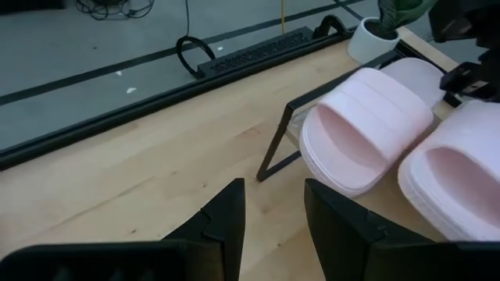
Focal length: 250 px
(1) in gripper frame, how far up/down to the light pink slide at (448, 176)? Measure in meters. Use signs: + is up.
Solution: -0.051
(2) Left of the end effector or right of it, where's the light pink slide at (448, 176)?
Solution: right
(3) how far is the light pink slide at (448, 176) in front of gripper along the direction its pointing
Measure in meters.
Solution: 0.106
